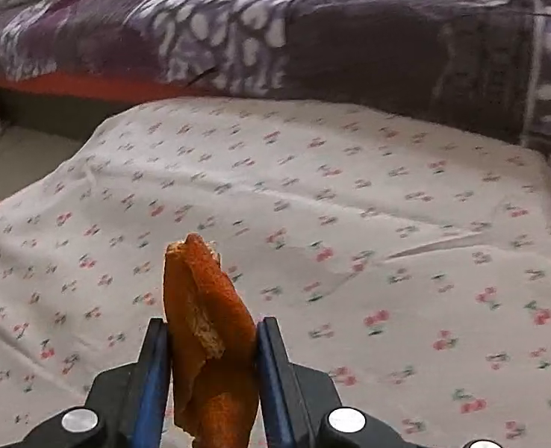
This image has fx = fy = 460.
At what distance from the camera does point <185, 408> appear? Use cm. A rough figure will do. Around 11 centimetres.
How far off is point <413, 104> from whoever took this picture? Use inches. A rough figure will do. Around 17 inches.
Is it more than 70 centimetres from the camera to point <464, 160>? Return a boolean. False
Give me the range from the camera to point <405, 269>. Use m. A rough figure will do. Around 0.29 metres.
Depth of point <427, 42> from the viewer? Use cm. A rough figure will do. Around 40 centimetres.
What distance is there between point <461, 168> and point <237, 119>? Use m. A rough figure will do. Around 0.23 metres.
